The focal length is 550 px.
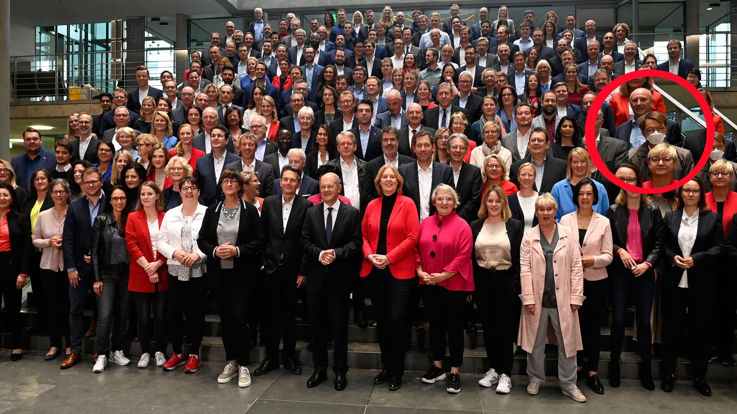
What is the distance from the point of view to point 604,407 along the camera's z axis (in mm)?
4471

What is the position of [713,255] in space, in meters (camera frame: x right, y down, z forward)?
(3.04, 0.43, 4.82)

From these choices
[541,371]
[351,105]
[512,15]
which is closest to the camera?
[541,371]

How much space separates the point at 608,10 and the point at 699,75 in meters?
8.82

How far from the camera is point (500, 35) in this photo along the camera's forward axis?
10305 mm

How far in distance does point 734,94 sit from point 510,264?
9.36m

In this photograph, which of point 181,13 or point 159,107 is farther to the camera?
point 181,13

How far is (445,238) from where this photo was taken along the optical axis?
15.9 feet

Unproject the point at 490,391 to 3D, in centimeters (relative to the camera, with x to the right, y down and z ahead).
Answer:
(108, 163, 485)

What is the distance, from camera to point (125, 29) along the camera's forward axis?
17.4 metres

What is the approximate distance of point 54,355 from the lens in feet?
19.2

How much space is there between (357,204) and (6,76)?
7.55 metres

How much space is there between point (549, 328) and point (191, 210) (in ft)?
11.7

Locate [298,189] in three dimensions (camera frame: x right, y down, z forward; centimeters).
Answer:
(-74, -19, 581)

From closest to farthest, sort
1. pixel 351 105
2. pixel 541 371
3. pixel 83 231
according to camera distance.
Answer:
pixel 541 371
pixel 83 231
pixel 351 105

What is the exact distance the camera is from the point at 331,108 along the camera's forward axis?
7669 mm

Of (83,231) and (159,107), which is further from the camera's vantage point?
(159,107)

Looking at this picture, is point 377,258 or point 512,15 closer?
point 377,258

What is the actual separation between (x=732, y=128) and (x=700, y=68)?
698 centimetres

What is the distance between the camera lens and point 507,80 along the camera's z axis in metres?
8.02

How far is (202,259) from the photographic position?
209 inches

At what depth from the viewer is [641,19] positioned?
54.3 feet

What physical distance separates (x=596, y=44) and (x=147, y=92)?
24.7 ft
